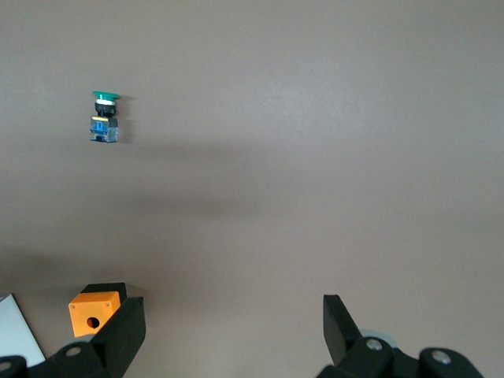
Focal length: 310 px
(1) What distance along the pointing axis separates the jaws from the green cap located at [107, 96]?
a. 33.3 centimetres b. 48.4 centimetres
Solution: a
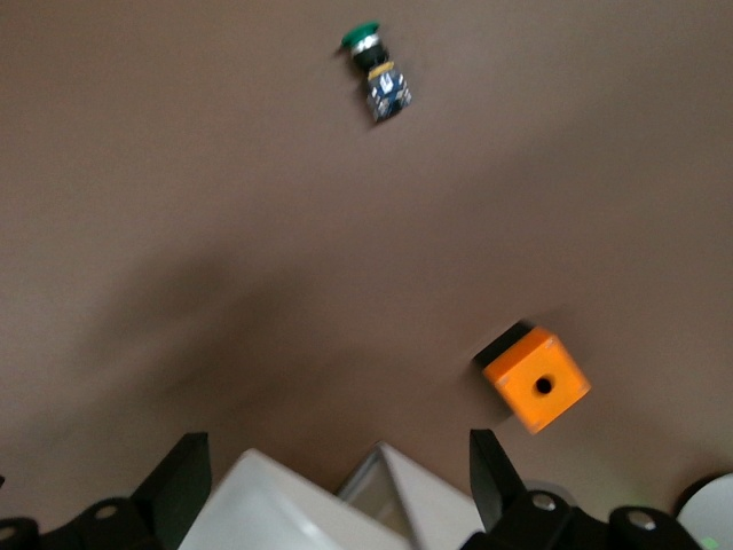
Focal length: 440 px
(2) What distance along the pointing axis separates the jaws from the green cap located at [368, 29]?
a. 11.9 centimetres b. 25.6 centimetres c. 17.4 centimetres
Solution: b
